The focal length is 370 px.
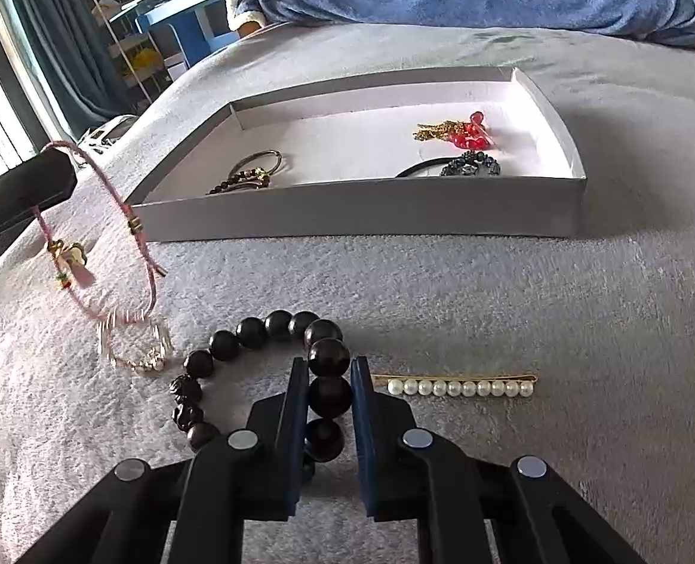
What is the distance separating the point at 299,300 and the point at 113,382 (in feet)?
0.368

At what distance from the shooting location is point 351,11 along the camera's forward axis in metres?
0.782

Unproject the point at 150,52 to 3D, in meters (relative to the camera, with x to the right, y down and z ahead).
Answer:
(-1.150, -1.375, 1.638)

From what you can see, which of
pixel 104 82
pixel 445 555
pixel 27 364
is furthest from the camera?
pixel 104 82

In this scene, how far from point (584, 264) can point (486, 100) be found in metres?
0.203

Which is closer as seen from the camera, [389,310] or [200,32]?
[389,310]

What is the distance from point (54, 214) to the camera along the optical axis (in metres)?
0.333

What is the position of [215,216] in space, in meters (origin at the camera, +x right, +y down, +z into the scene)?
(-0.079, -0.040, 0.209)

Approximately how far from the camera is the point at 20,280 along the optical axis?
0.861 feet

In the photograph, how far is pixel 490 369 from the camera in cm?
13.3

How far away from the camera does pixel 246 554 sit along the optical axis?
0.320ft

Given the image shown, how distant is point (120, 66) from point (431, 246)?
225.5 centimetres

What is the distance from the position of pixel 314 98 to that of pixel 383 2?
699 mm

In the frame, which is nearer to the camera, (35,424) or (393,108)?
(35,424)

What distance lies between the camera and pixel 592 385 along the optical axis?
0.115 meters

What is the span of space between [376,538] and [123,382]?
14.6 cm

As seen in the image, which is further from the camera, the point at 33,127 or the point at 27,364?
the point at 33,127

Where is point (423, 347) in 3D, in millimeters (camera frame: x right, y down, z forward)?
(31, 26, 146)

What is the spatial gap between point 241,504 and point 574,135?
12.52 inches

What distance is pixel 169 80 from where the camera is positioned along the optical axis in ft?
5.731

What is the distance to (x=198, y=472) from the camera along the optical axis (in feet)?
0.206

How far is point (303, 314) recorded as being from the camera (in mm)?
157

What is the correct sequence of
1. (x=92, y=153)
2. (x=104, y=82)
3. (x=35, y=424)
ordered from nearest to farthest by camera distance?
(x=35, y=424) → (x=92, y=153) → (x=104, y=82)
